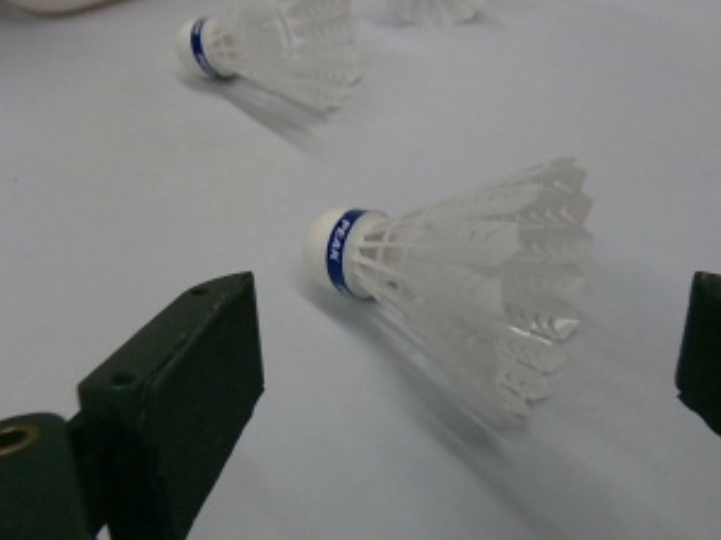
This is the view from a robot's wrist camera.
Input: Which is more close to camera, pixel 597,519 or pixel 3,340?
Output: That's pixel 597,519.
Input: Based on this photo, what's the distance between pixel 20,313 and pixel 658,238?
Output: 207 mm or so.
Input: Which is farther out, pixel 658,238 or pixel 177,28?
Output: Pixel 177,28 is more distant.
